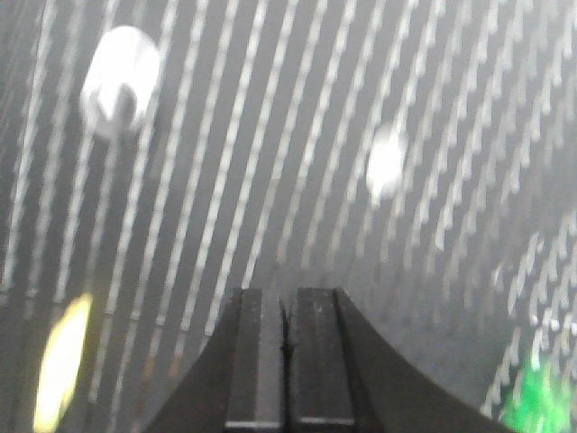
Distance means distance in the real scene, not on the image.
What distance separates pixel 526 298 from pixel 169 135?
0.26m

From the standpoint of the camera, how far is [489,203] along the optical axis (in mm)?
293

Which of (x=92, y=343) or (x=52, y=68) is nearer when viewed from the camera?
(x=52, y=68)

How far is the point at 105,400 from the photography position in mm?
310

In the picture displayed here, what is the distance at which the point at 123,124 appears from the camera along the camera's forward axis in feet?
0.85

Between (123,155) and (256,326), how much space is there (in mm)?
203

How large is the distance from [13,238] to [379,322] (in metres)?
0.24

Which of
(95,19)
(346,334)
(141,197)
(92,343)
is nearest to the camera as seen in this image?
(346,334)

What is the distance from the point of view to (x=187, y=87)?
25.8 centimetres

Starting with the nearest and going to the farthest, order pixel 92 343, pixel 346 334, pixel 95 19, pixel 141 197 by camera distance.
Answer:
pixel 346 334 < pixel 95 19 < pixel 141 197 < pixel 92 343

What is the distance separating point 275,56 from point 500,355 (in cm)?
25.9

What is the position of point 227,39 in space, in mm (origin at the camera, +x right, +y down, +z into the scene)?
(-34, -92, 251)

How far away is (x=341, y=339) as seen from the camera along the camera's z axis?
0.297 feet

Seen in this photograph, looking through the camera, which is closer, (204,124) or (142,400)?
(204,124)

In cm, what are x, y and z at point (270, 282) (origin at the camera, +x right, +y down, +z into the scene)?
(-1.2, 5.3, 29.6)

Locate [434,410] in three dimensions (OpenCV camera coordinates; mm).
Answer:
(21, 30, 65)

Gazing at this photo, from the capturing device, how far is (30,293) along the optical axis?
0.933ft

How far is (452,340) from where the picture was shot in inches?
12.43

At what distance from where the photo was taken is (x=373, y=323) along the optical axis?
30.8cm

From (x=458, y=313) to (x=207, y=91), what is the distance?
0.22 m

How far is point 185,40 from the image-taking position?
9.85 inches

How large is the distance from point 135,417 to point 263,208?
17.6 centimetres
